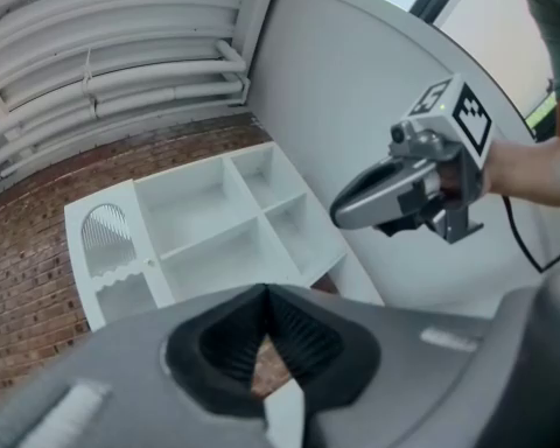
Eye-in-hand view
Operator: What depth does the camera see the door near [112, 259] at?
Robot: 44 cm.
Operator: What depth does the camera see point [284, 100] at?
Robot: 108 cm.
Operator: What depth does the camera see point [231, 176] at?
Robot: 74 cm.
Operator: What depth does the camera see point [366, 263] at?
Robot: 115 cm.
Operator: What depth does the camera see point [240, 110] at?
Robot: 134 cm.
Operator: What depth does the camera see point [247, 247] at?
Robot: 89 cm.
